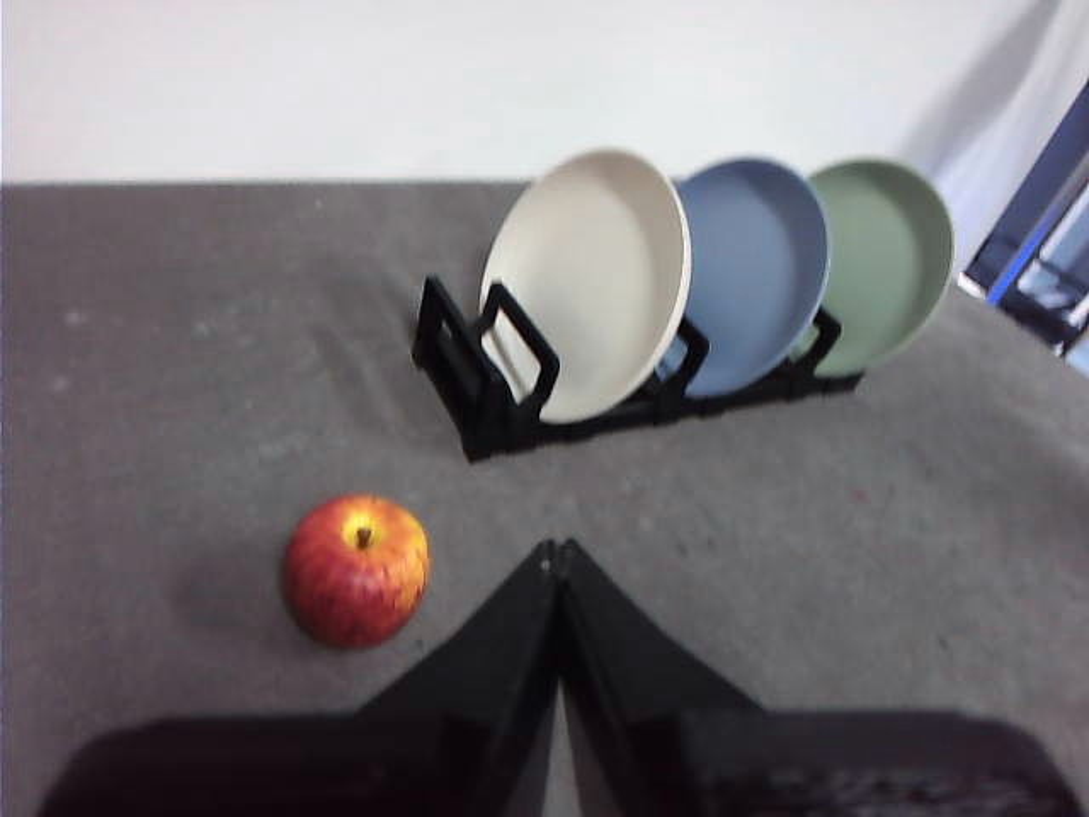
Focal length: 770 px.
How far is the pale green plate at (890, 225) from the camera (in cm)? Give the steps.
True span ≈ 17.5 cm
Edge pixels: (881, 160), (886, 357)
Span in the image = √((886 - 881)² + (357 - 160)²) = 197 px
Distance = focal length × true span / span in the image = 770 × 17.5 / 197 = 68.4 cm
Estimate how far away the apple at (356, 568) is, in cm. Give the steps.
True span ≈ 7.6 cm
Edge pixels: (356, 496), (356, 645)
Span in the image = 645 - 496 = 149 px
Distance = focal length × true span / span in the image = 770 × 7.6 / 149 = 39.3 cm
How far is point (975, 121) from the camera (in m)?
1.283
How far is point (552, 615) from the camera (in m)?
0.109
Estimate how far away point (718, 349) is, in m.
0.616
